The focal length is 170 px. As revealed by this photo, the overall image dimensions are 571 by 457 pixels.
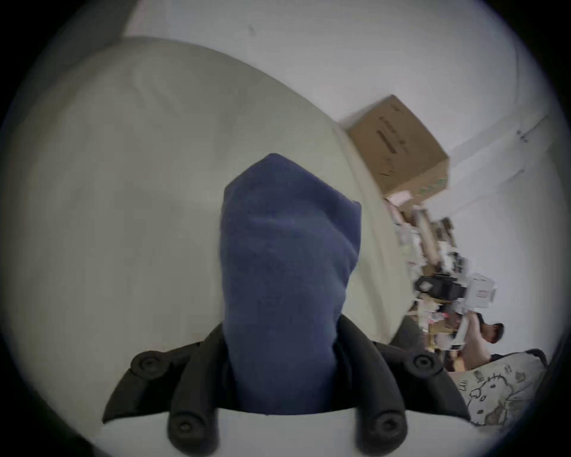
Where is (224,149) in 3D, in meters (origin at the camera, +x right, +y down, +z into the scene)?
(-0.099, -0.129, 0.244)

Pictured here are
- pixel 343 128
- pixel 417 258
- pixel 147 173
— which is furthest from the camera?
pixel 343 128

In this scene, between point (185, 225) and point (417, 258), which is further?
point (417, 258)

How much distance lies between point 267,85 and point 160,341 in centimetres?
79.5

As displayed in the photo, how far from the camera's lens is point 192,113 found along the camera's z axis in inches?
8.86

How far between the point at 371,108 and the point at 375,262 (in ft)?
3.742

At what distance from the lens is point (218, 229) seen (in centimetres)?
19.0

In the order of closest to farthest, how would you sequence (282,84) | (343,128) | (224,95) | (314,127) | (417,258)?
(224,95) < (314,127) < (282,84) < (417,258) < (343,128)

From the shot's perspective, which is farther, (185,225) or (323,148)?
(323,148)

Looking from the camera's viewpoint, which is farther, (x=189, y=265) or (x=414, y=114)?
(x=414, y=114)

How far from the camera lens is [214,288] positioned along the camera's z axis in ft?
0.528

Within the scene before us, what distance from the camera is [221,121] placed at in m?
0.265

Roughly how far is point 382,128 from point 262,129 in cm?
100.6

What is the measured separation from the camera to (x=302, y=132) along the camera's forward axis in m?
0.480

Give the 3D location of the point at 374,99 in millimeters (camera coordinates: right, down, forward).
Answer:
(619, -904, 843)

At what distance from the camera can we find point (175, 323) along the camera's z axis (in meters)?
0.121

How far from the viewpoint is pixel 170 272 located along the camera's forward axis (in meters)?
0.138

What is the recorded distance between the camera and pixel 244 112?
0.326 meters

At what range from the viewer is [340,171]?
1.779 feet

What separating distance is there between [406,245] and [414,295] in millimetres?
289

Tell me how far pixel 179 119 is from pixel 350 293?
448 mm

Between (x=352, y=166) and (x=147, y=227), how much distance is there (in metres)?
0.753

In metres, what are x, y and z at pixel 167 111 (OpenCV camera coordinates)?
(-0.199, -0.199, 0.192)
